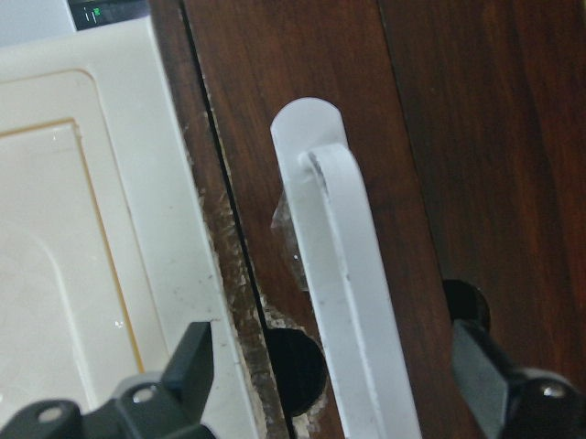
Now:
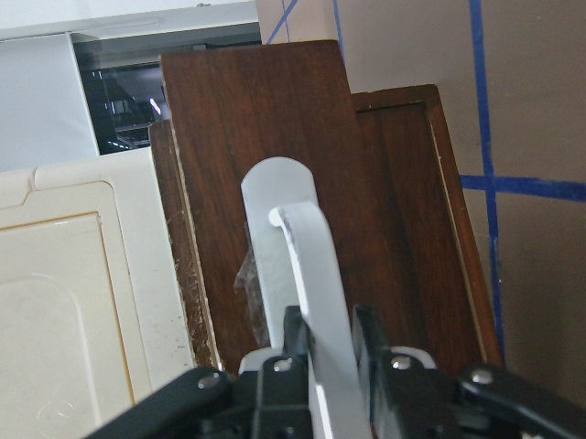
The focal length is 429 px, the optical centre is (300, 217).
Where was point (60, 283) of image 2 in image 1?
[27, 231]
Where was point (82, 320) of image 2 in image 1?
[65, 285]
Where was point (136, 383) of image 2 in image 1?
hidden
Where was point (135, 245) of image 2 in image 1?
[135, 170]
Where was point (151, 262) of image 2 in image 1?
[162, 196]
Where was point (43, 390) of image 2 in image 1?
[16, 387]
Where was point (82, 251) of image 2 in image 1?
[56, 181]
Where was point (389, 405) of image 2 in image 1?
on the gripper
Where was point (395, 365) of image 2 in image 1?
on the gripper
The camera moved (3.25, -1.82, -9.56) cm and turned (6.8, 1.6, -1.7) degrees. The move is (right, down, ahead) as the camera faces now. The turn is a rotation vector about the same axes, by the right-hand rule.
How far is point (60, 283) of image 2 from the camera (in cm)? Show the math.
Match in image 1: (27, 231)
Lens distortion: small
Without the rotation = (27, 231) rotated by (-6.8, -1.6, 1.7) degrees = (6, 275)
Shift in x = 6 − 60 = -54 px
Pixels from centre = 6 − 300 = -294 px
Depth = (focal length × move right − pixels from centre × move ahead) / shift = (429 × 3.25 − (-294) × (-9.56)) / (-54) = (1394.25 − 2810.64) / (-54) = -1416.39 / (-54) = 26.2 cm
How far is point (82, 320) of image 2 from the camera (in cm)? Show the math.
Match in image 1: (65, 285)
Lens distortion: small
Without the rotation = (65, 285) rotated by (-6.8, -1.6, 1.7) degrees = (40, 332)
Shift in x = 40 − 82 = -42 px
Pixels from centre = 40 − 300 = -260 px
Depth = (focal length × move right − pixels from centre × move ahead) / shift = (429 × 3.25 − (-260) × (-9.56)) / (-42) = (1394.25 − 2485.6) / (-42) = -1091.35 / (-42) = 26.0 cm
